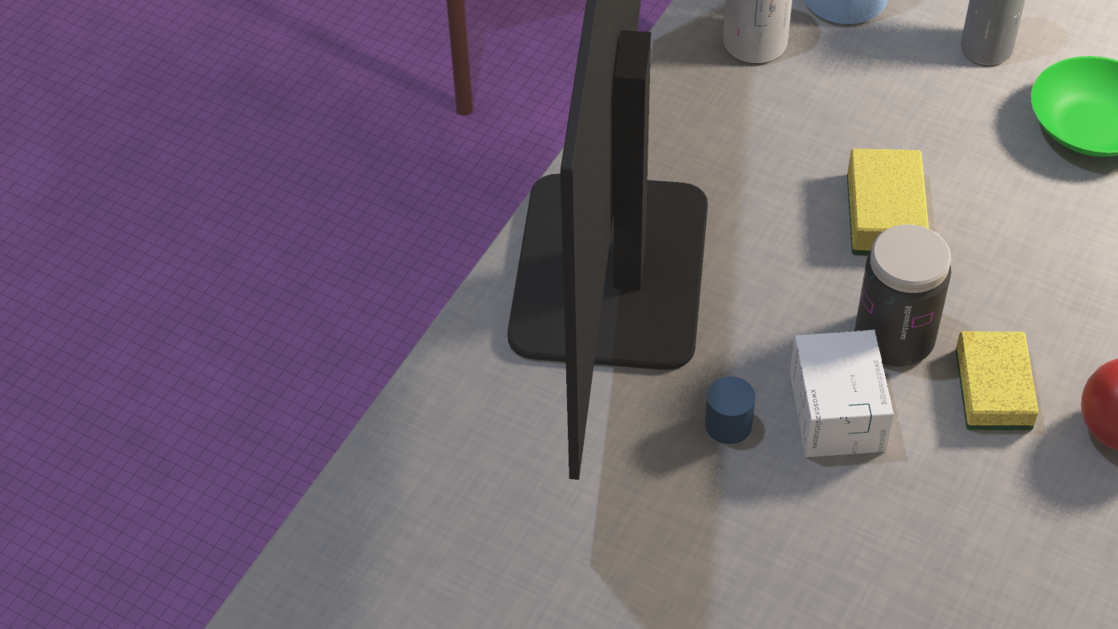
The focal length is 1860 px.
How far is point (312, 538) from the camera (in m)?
1.562
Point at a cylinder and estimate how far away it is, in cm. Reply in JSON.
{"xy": [730, 409], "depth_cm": 158.2}
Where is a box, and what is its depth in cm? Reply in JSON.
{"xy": [841, 393], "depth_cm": 157.3}
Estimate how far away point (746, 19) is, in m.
1.849
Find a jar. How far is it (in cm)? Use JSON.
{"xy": [905, 292], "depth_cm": 157.8}
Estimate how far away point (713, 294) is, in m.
1.714
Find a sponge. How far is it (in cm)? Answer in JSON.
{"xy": [884, 194], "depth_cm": 173.5}
